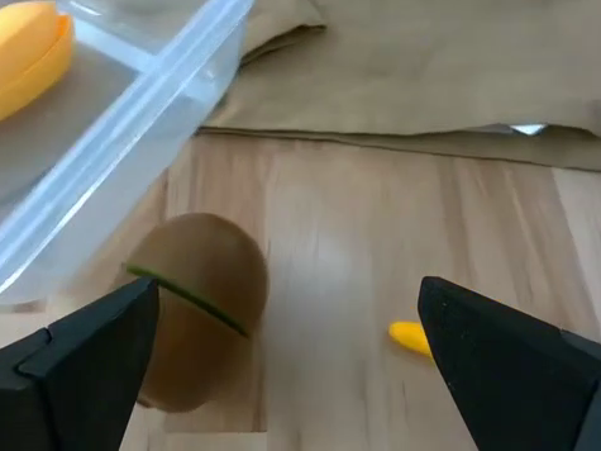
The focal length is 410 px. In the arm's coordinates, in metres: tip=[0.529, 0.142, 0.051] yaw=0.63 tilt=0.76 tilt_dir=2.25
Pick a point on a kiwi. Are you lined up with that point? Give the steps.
Kiwi: pixel (201, 299)
Spot straight below the gripper: (293, 332)
Gap right in the image ~ -0.028 m
Gap up in the image ~ 0.003 m
Image right, in the arm's axes = (cos(yaw), sin(yaw)) = (cos(0.63), sin(0.63)) = (0.808, 0.589)
Image up, in the arm's axes = (-sin(yaw), cos(yaw)) = (-0.589, 0.808)
Move = gap right * image right + gap up * image up = -0.028 * (0.808, 0.589) + 0.003 * (-0.589, 0.808) = (-0.024, -0.014) m
Target = tip + move = (0.529, 0.142) + (-0.024, -0.014) = (0.505, 0.128) m
Distance to move = sqrt((-0.024)**2 + (-0.014)**2) = 0.028 m
Lined up (within 0.02 m)? 0.028 >= 0.02, so no
